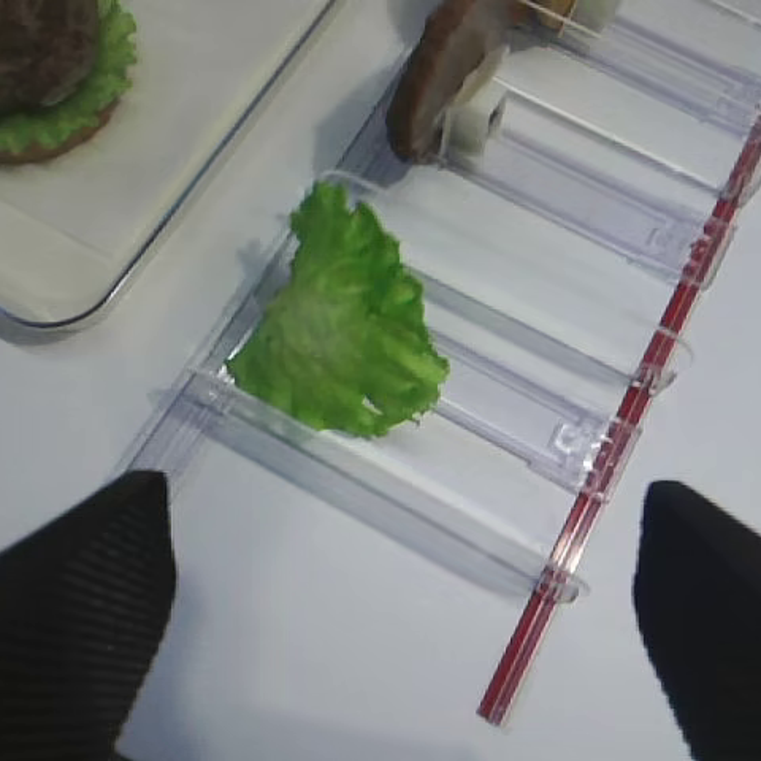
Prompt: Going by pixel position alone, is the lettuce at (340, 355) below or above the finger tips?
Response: above

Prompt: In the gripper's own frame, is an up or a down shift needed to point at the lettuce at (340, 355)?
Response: down

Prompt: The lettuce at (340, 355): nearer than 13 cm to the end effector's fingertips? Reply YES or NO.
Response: NO

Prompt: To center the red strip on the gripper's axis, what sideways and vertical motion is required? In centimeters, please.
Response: right: 5.0 cm, down: 15.3 cm

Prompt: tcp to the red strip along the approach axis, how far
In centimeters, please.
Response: roughly 15.2 cm

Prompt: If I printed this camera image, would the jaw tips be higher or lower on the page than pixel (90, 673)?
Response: higher

